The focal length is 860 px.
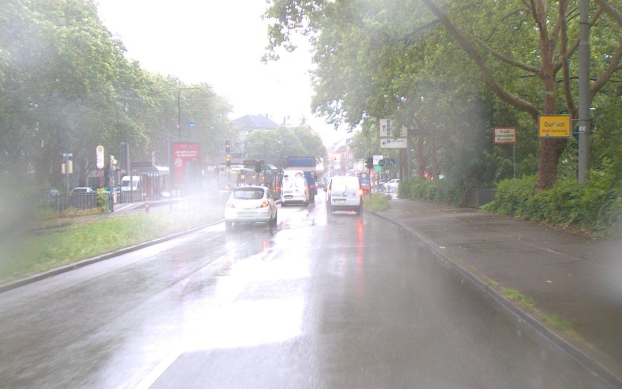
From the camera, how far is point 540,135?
80.1 feet

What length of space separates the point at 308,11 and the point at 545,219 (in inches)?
514

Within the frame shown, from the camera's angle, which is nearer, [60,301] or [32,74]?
[60,301]

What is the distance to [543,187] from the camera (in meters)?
30.1

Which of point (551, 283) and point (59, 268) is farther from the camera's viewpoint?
point (59, 268)

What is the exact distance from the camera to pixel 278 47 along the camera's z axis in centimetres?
2909

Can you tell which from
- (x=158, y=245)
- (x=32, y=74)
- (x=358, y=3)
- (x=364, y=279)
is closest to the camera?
(x=158, y=245)

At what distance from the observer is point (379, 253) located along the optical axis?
5656 cm

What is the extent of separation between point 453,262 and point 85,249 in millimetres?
7734

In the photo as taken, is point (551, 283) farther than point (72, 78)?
No

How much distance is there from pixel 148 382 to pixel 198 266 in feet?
98.1

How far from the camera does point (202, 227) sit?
97.1 feet

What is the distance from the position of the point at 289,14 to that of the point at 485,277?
18.6 m

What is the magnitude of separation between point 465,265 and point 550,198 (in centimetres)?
1216

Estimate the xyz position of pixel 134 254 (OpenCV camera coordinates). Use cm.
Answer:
(-395, 128, 1965)

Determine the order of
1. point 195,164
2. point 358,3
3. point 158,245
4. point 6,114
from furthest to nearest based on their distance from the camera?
point 6,114, point 195,164, point 358,3, point 158,245

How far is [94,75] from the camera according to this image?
67.0 metres

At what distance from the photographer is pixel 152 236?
2323 cm

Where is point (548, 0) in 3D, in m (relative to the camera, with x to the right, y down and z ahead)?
(8.96, -6.98, 31.71)

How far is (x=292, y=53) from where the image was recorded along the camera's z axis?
1241 inches

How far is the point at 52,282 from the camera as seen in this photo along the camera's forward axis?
14.2 m

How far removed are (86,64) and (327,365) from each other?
6297cm

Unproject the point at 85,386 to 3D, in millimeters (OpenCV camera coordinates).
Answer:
(-1718, 1393, 6712)
